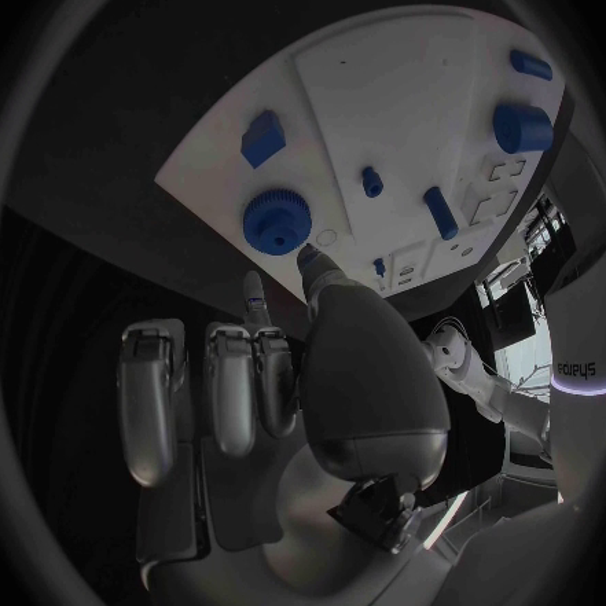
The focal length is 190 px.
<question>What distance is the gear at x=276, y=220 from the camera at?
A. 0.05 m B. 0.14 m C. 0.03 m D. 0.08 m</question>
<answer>B</answer>
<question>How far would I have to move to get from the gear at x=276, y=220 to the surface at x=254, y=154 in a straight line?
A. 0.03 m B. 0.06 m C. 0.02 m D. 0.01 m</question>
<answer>B</answer>
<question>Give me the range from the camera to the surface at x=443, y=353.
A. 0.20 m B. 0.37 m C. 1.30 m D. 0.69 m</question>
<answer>B</answer>
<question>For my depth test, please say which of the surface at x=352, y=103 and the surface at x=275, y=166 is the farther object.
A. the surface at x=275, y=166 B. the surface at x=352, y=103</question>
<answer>A</answer>
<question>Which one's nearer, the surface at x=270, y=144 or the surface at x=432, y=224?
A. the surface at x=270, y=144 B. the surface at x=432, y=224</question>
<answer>A</answer>
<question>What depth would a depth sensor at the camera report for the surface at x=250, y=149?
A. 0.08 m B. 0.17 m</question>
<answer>A</answer>
